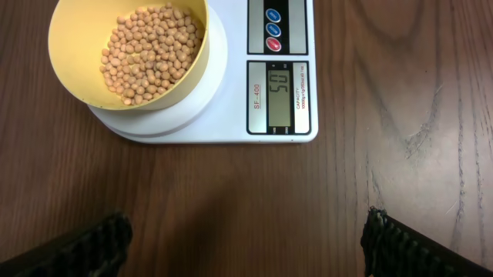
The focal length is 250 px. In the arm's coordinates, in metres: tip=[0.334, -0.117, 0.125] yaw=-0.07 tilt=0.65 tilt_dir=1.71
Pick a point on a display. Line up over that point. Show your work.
Display: at (280, 87)
Spot straight below the gripper: (269, 203)
Gap right in the picture: about 0.011 m
Gap up in the picture: about 0.100 m
Picture right, in the arm's axes = (cos(yaw), sin(yaw)) = (cos(-0.07), sin(-0.07)) = (0.998, -0.070)
Picture up, in the arm's axes = (-sin(yaw), cos(yaw)) = (0.070, 0.998)
Move = gap right * picture right + gap up * picture up = 0.011 * (0.998, -0.070) + 0.100 * (0.070, 0.998) = (0.018, 0.099) m
New position = tip + move = (0.334, -0.117) + (0.018, 0.099) = (0.352, -0.018) m
Length of the move = sqrt(0.018^2 + 0.099^2) = 0.101 m
Lined up before moving (within 0.02 m)? 0.101 >= 0.02, so no
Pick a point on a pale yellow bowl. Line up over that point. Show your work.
Pale yellow bowl: at (82, 24)
Spot straight below the gripper: (269, 203)
Gap right in the picture: about -0.141 m
Gap up in the picture: about 0.138 m
Picture right, in the arm's axes = (cos(yaw), sin(yaw)) = (cos(-0.07), sin(-0.07)) = (0.998, -0.070)
Picture up, in the arm's axes = (-sin(yaw), cos(yaw)) = (0.070, 0.998)
Move = gap right * picture right + gap up * picture up = -0.141 * (0.998, -0.070) + 0.138 * (0.070, 0.998) = (-0.131, 0.148) m
New position = tip + move = (0.334, -0.117) + (-0.131, 0.148) = (0.203, 0.031) m
Length of the move = sqrt((-0.131)^2 + 0.148^2) = 0.198 m
Lined up before moving (within 0.02 m)? 0.198 >= 0.02, so no
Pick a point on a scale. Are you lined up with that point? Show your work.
Scale: at (250, 102)
Spot straight below the gripper: (269, 203)
Gap right in the picture: about -0.014 m
Gap up in the picture: about 0.085 m
Picture right, in the arm's axes = (cos(yaw), sin(yaw)) = (cos(-0.07), sin(-0.07)) = (0.998, -0.070)
Picture up, in the arm's axes = (-sin(yaw), cos(yaw)) = (0.070, 0.998)
Move = gap right * picture right + gap up * picture up = -0.014 * (0.998, -0.070) + 0.085 * (0.070, 0.998) = (-0.008, 0.086) m
New position = tip + move = (0.334, -0.117) + (-0.008, 0.086) = (0.326, -0.031) m
Length of the move = sqrt((-0.008)^2 + 0.086^2) = 0.086 m
Lined up (within 0.02 m)? 0.086 >= 0.02, so no
